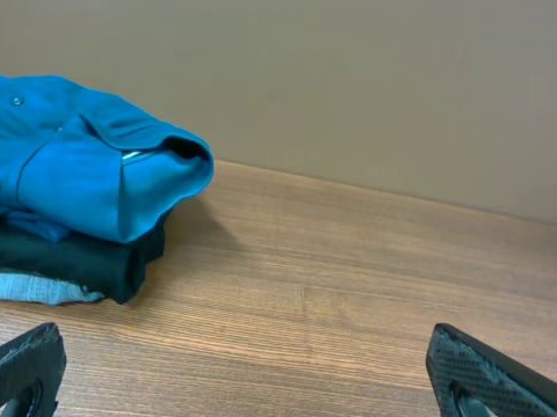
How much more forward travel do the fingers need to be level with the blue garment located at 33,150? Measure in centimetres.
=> 23.1 centimetres
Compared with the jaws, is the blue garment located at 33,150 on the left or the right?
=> Left
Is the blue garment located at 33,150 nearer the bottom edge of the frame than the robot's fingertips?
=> No
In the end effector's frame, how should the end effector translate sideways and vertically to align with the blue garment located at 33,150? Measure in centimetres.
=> Left by 18.0 centimetres and down by 2.1 centimetres
